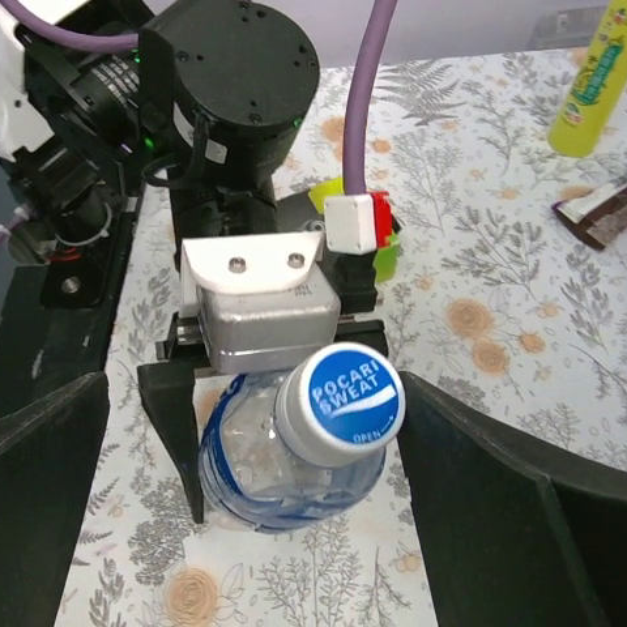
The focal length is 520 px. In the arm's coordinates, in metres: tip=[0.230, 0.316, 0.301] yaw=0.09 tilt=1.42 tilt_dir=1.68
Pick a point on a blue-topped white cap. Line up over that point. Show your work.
Blue-topped white cap: pixel (338, 412)
Spot straight below the gripper: (256, 407)
Error right in the image ≈ 0.025 m
Error up in the image ≈ -0.014 m
Image right, in the arm's axes = (cos(yaw), sin(yaw)) = (cos(0.09), sin(0.09)) = (0.996, 0.090)
Image up, in the arm's axes = (-sin(yaw), cos(yaw)) = (-0.090, 0.996)
Move = error right · image right + error up · image up = 0.025 · (0.996, 0.090) + (-0.014) · (-0.090, 0.996) = (0.026, -0.012) m
Target = tip + move = (0.230, 0.316) + (0.026, -0.012) = (0.256, 0.304) m
Distance to move = √(0.026² + (-0.012)²) = 0.029 m
Already lined up (within 0.02 m)? 0.029 ≥ 0.02, so no
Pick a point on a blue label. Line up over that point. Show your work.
Blue label: pixel (353, 391)
Spot straight below the gripper: (256, 407)
Error right in the image ≈ 0.029 m
Error up in the image ≈ -0.009 m (as if seen from straight overhead; perspective puts the point's pixel above the landing spot)
Image right, in the arm's axes = (cos(yaw), sin(yaw)) = (cos(0.09), sin(0.09)) = (0.996, 0.090)
Image up, in the arm's axes = (-sin(yaw), cos(yaw)) = (-0.090, 0.996)
Move = error right · image right + error up · image up = 0.029 · (0.996, 0.090) + (-0.009) · (-0.090, 0.996) = (0.030, -0.006) m
Target = tip + move = (0.230, 0.316) + (0.030, -0.006) = (0.260, 0.310) m
Distance to move = √(0.030² + (-0.006)²) = 0.031 m
Already lined up (within 0.02 m)? 0.031 ≥ 0.02, so no
